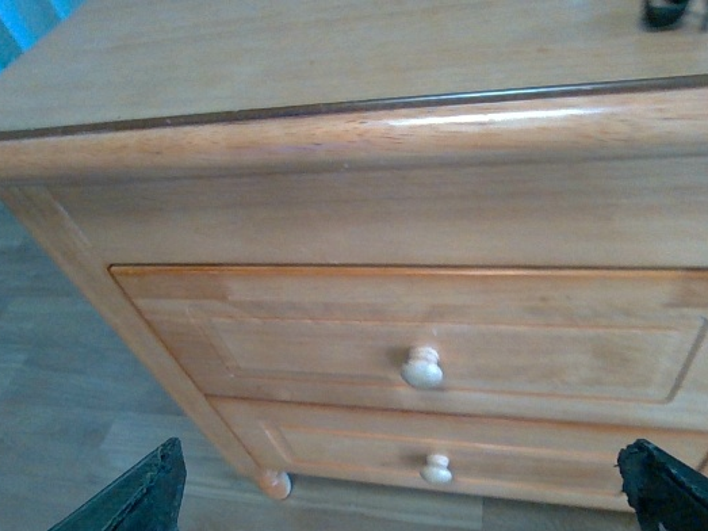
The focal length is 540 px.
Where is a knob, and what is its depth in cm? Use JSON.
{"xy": [421, 371], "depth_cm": 31.2}
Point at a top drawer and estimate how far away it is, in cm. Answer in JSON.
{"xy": [646, 348], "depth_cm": 28.3}
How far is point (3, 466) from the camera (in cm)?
75.8
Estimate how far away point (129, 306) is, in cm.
35.5
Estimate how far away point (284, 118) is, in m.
0.218
